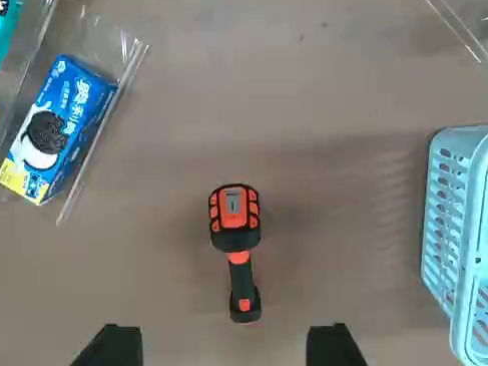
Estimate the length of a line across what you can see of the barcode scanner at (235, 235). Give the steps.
True span ~ 20.5 cm
Edges: (233, 185), (239, 322)
Span in the image = sqrt((239 - 233)**2 + (322 - 185)**2) = 137 px
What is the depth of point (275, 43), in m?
0.516
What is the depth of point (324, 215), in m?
0.599
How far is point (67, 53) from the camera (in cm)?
50.6
